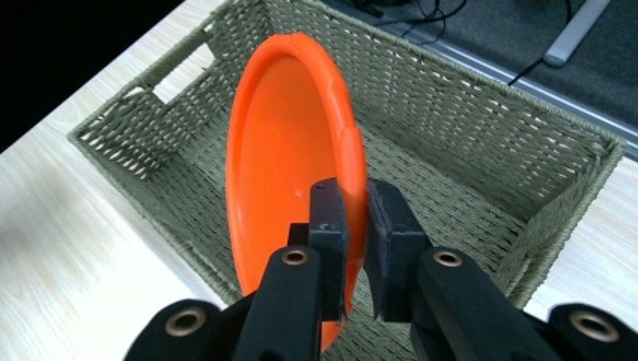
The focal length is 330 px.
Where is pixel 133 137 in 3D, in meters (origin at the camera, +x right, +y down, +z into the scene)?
(-0.204, -0.047, 0.358)

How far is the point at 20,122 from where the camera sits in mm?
587

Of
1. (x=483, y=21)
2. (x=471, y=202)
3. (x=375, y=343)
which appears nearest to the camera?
(x=375, y=343)

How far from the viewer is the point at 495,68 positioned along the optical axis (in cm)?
116.6

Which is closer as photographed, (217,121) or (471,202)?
(471,202)

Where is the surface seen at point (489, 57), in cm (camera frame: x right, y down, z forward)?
(64.7, -46.3, 122.9)

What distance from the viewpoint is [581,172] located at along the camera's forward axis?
0.26 m

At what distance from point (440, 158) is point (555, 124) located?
12.3 centimetres

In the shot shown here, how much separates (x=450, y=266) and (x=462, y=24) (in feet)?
4.99

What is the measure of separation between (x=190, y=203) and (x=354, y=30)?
0.27 meters

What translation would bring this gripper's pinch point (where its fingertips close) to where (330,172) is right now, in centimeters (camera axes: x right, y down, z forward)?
(-0.3, -1.1, 5.7)

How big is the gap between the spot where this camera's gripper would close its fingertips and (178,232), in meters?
0.23

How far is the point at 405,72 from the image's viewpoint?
0.32 m

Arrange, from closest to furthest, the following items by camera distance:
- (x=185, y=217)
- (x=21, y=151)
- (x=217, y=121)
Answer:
(x=185, y=217)
(x=217, y=121)
(x=21, y=151)

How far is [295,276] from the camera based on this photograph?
6.4cm

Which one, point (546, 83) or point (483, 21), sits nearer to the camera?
point (546, 83)

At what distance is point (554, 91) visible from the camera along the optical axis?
3.522 ft

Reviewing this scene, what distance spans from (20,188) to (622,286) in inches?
27.75

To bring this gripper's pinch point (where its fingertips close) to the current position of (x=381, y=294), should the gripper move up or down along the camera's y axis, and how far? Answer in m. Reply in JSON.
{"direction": "down", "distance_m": 0.020}

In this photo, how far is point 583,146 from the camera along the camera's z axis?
25.0 centimetres

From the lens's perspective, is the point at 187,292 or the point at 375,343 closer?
the point at 375,343

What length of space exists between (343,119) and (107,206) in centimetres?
42.4

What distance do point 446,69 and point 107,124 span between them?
1.081 feet

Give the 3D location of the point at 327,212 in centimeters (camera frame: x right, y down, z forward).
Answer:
(0.2, 0.8, 8.3)

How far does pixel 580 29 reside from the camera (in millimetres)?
1127

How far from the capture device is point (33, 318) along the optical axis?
14.49 inches

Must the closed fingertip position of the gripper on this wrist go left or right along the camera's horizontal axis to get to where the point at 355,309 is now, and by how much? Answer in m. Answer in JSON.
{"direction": "right", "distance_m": 0.027}
